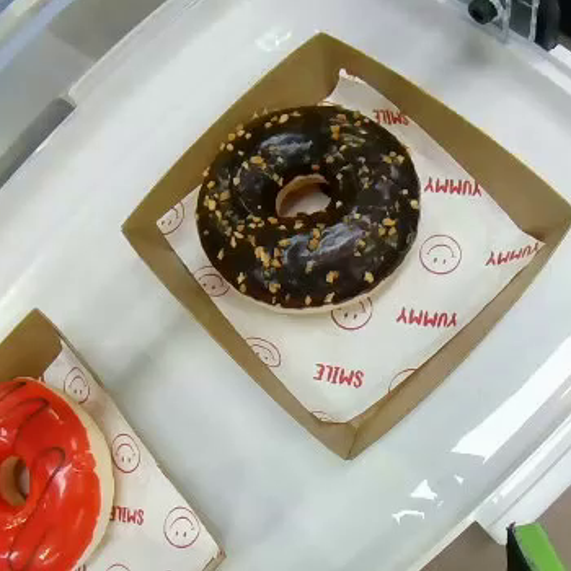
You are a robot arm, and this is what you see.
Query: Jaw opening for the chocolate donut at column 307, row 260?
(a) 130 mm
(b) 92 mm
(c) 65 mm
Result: b
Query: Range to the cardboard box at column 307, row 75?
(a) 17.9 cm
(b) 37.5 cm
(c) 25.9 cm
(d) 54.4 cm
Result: c
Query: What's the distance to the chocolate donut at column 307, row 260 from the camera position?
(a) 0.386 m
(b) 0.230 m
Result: b
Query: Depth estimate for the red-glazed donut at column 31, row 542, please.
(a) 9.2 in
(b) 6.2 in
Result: a
